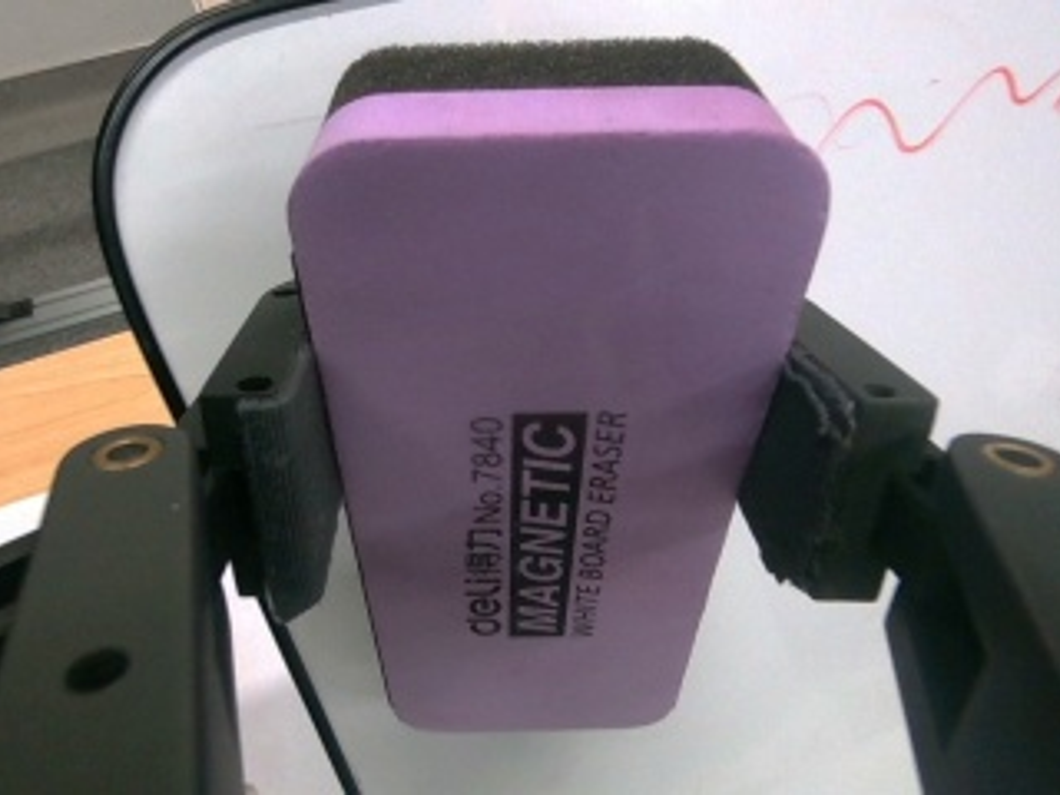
Q1. The purple eraser less wide than 3 cm?
A1. No.

